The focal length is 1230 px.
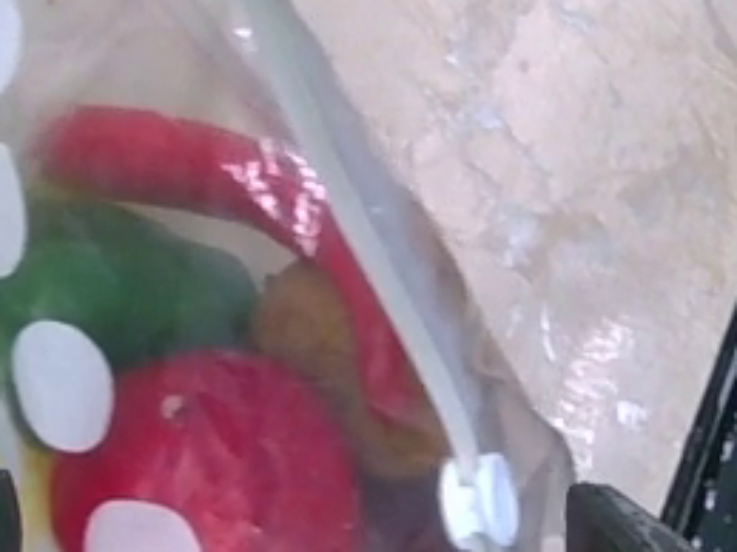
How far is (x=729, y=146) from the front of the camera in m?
0.475

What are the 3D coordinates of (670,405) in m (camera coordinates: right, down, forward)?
(0.109, 0.047, 0.446)

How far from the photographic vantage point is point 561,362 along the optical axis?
0.442 metres

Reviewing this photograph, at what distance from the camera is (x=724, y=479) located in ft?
1.438

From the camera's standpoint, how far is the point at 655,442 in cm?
44.1

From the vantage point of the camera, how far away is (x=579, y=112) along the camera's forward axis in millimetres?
466

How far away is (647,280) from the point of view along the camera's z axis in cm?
45.6

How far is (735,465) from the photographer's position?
1.444ft

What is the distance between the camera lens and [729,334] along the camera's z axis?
0.457 meters

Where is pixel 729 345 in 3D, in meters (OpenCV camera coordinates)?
(0.134, 0.026, 0.456)
